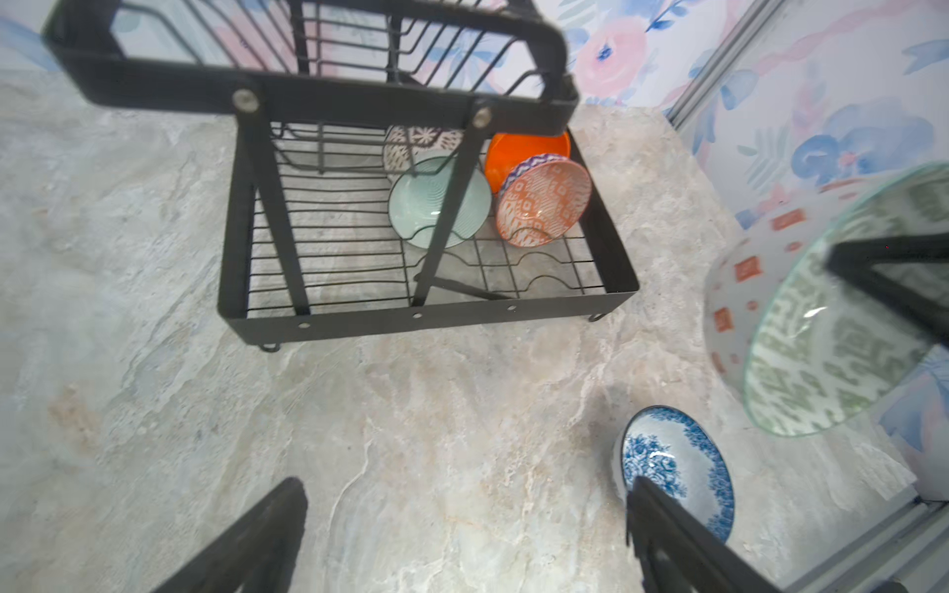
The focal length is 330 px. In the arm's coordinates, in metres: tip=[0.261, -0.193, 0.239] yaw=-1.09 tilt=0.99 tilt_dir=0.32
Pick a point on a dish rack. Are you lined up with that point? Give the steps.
Dish rack: at (370, 282)
Where the gripper would land if it went straight down: (401, 500)
Gap right in the picture ≈ -0.050 m
Gap up in the picture ≈ 0.200 m
Picture right, in the arm's axes = (cos(yaw), sin(yaw)) = (cos(-1.09), sin(-1.09)) = (0.462, -0.887)
Picture up, in the arm's axes = (-sin(yaw), cos(yaw)) = (0.887, 0.462)
Move = gap right * picture right + gap up * picture up = -0.050 * (0.462, -0.887) + 0.200 * (0.887, 0.462) = (0.154, 0.137) m
Goal = tip + move = (0.261, -0.193) + (0.154, 0.137) = (0.415, -0.056) m
Distance to move = sqrt(0.154^2 + 0.137^2) = 0.206 m
Lined up (within 0.02 m)? 0.206 >= 0.02, so no
